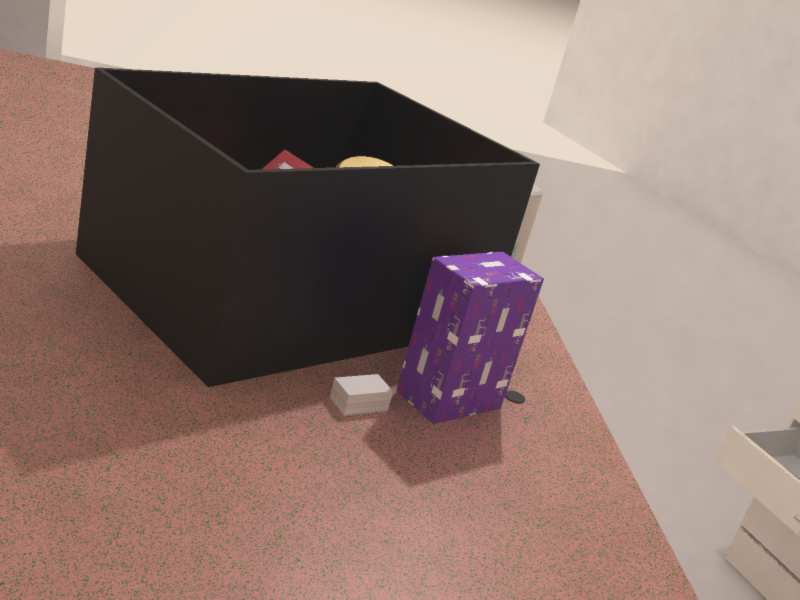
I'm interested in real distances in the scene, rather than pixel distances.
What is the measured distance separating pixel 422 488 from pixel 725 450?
1.545 meters

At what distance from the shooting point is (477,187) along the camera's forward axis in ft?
3.391

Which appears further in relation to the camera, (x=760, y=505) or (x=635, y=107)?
(x=635, y=107)

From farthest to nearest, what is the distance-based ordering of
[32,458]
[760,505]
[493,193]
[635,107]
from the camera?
1. [635,107]
2. [760,505]
3. [493,193]
4. [32,458]

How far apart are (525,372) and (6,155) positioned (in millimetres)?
780

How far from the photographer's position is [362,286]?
98.7 cm

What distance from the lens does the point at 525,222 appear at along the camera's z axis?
1305 millimetres

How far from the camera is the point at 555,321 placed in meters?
3.595

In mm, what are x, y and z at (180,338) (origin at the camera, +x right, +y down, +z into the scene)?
(-217, 38, 938)

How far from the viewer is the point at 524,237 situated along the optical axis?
4.323ft

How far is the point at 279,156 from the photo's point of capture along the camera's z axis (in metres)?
1.159

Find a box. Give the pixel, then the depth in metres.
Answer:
(468,334), 0.912 metres

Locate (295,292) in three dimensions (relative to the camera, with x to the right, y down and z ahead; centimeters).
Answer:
(-10.2, -0.7, 92.7)

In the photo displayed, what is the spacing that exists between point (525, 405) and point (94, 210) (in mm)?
520

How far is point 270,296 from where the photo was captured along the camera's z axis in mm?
907

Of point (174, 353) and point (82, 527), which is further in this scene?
point (174, 353)

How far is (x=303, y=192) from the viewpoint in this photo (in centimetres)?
87.3

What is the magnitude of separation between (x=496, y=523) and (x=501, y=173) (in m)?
0.404
